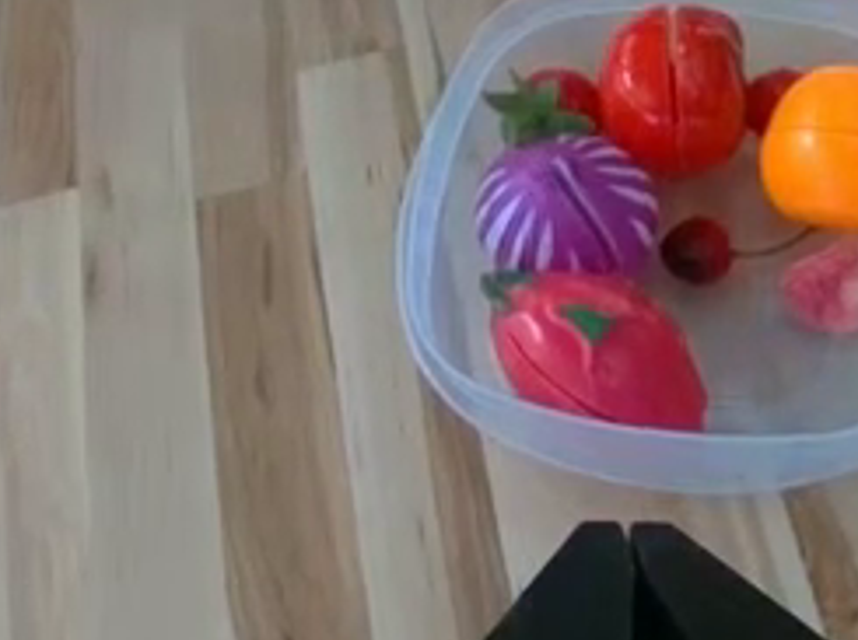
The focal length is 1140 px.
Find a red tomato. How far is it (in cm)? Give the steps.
Location: (677, 85)
Opposite edges: (670, 8), (670, 176)
Span in pixels = 176 - 8 = 168 px
Physical span ~ 5.3 cm
Distance = focal length * physical span / span in pixels = 1140 * 5.3 / 168 = 36.0 cm
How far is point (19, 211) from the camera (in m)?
0.422
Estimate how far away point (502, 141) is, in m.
0.412
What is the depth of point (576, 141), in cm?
36.1
